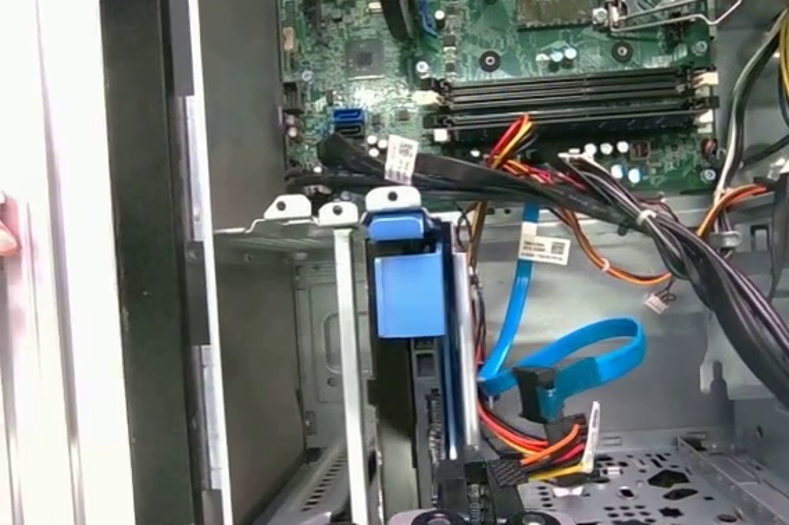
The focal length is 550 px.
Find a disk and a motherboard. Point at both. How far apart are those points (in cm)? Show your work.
Disk: at (410, 289), depth ≈ 17.5 cm
Motherboard: at (556, 4), depth ≈ 31.0 cm
Offset in the image plane ≈ 17.4 cm
Depth offset = 31.0 - 17.5 = 13.5 cm
Straight-line distance = √(offset in the image plane² + depth offset²) = √(17.4² + 13.5²) = 22.0 cm
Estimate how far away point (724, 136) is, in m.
0.312
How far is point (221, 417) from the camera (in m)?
0.168
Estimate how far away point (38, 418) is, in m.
0.344
